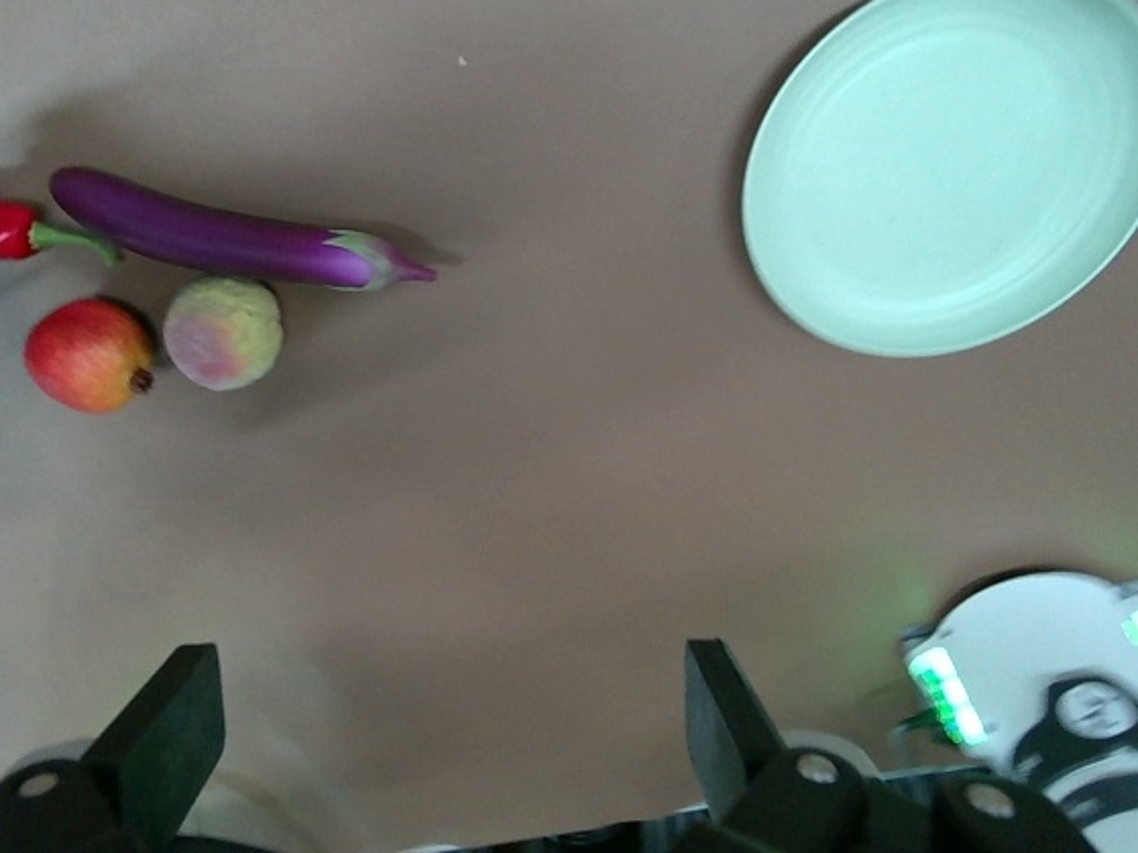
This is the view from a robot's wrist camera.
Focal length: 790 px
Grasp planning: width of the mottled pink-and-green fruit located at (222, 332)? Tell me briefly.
About 7.4 centimeters across.
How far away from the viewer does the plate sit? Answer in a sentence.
The depth is 45.2 centimeters.
